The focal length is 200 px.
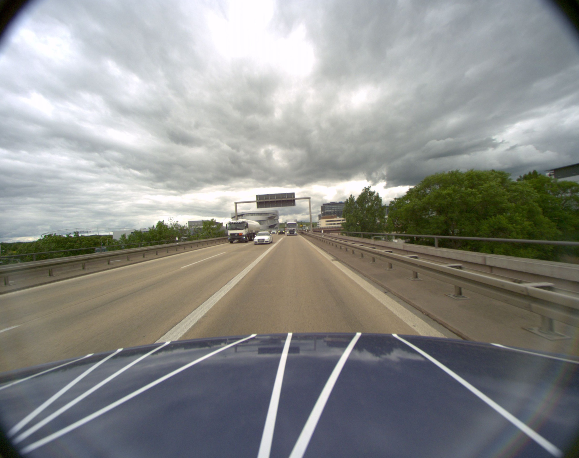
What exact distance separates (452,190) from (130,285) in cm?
4660

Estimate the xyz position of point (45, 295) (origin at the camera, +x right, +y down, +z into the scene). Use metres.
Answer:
(-7.82, 2.06, 6.49)

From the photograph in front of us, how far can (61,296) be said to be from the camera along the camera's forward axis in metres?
6.33

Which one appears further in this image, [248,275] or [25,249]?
[25,249]

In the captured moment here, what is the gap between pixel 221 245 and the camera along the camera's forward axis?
2425 centimetres

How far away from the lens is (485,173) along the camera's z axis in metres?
36.9

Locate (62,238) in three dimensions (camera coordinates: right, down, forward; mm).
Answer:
(-40746, 1308, 36328)

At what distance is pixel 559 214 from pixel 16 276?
69609 mm

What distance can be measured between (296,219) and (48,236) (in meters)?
49.0

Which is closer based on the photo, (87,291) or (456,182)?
(87,291)

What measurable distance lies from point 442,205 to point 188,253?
44505 mm

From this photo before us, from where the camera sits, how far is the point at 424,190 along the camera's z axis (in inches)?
1869

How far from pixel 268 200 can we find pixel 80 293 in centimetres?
3594

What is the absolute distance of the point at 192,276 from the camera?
807 cm

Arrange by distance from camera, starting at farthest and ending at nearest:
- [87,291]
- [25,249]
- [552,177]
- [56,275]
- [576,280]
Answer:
1. [552,177]
2. [576,280]
3. [25,249]
4. [56,275]
5. [87,291]

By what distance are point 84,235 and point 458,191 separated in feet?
234

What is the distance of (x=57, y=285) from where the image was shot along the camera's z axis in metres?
7.80

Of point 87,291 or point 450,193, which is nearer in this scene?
point 87,291

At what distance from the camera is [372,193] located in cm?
3758

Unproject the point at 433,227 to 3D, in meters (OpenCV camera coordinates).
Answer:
(27.12, -0.74, 38.64)

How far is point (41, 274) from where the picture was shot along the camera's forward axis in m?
9.00

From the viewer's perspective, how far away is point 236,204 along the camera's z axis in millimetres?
41546

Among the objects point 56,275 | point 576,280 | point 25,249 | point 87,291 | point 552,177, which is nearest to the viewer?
point 87,291
